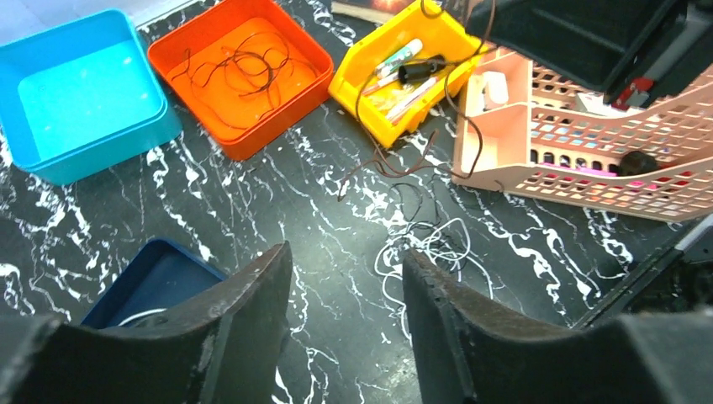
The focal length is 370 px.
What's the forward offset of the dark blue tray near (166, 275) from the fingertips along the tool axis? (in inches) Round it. 5 inches
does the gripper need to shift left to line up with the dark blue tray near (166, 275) yes
